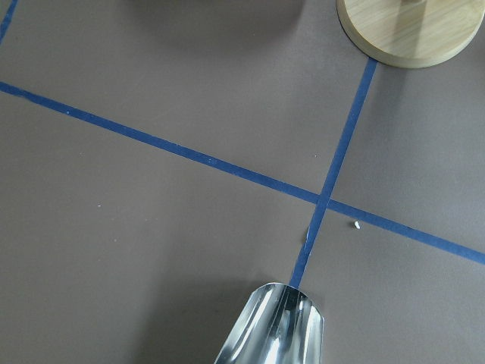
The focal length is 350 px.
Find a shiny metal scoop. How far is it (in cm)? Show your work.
Location: (278, 326)
Endpoints: (236, 323), (323, 323)
Apparent size = 323 − 236 = 87 px
True size ≈ 8.3 cm
Distance = focal length × true size ÷ apparent size = 350 × 8.3 ÷ 87 = 33.4 cm
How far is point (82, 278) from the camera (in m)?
0.358
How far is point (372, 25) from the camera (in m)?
0.356
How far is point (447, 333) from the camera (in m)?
0.331
